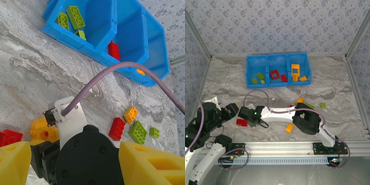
Prompt: By how much, and which way, is the yellow lego at [40, 133] off to the side of the gripper, in cm? No need to be exact. Use signs: + is right.
Response: -7

Prompt: how far till the fingertips are even with the yellow lego at [40, 133]
[cm] No need to be exact.
Response: 16

